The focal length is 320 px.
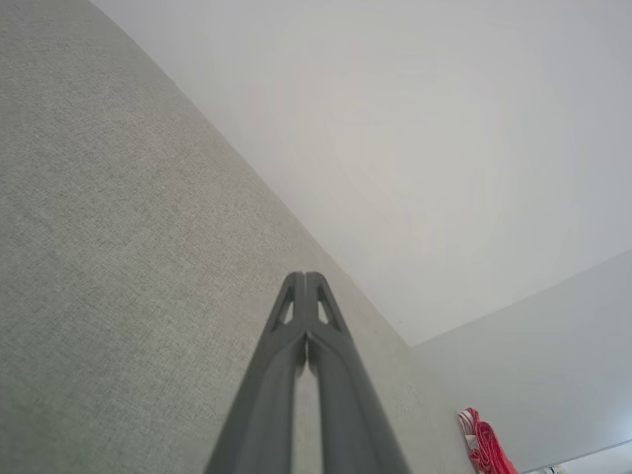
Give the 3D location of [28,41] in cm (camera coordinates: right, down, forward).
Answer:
(-23.4, -15.9, 24.1)

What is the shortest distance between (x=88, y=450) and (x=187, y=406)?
54 millimetres

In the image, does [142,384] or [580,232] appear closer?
[142,384]

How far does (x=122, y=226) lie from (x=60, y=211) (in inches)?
1.43

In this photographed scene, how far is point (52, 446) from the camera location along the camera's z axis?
0.136 meters

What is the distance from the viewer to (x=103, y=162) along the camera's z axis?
0.754 feet

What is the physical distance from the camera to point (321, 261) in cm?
42.8

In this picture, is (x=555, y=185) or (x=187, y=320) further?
(x=555, y=185)

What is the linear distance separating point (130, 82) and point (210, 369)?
0.970 ft

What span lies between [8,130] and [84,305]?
0.121 meters

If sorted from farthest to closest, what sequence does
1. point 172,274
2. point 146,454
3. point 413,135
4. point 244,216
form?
point 413,135
point 244,216
point 172,274
point 146,454

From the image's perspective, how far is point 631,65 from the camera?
1.460ft

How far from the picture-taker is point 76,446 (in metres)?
0.142

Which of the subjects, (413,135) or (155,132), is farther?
(413,135)

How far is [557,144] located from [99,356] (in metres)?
0.664

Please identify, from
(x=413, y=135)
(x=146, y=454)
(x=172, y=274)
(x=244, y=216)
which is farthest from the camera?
(x=413, y=135)

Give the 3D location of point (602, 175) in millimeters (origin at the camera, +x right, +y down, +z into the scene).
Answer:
(492, -106, 545)

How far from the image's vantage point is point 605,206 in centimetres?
57.7

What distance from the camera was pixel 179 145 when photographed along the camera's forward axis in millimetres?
318

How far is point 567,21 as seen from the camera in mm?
426

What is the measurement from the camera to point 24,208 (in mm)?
170

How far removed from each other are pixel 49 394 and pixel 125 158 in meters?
0.174

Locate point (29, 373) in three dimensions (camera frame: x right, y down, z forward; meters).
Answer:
(-0.130, 0.063, 0.141)
